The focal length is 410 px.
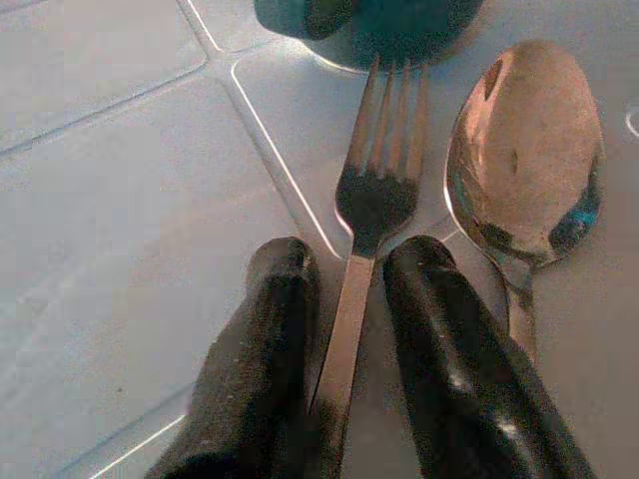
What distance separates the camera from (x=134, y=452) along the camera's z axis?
83 millimetres

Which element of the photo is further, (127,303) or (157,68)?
(157,68)

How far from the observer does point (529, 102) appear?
0.346 feet

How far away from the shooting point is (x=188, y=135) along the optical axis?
5.17 inches

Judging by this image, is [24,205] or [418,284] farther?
[24,205]

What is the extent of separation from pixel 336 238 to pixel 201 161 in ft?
0.165

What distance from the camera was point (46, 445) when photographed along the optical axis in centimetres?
8.5

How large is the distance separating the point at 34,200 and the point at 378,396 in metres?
0.113

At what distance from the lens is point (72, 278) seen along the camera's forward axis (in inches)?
4.16

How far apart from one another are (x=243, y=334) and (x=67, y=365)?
0.178ft

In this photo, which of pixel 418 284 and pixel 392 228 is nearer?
pixel 418 284

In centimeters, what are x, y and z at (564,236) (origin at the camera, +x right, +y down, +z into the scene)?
(6.1, 0.0, 10.0)

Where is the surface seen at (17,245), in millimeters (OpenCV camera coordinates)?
(-83, 3, 112)

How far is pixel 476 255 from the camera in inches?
4.03

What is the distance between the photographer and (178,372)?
0.299ft

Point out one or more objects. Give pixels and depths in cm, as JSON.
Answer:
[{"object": "fork", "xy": [374, 191], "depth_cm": 11.6}, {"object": "spoon", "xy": [524, 150], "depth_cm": 10.3}]

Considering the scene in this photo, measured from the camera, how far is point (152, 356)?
9.4 centimetres

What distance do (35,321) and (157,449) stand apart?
0.046 meters
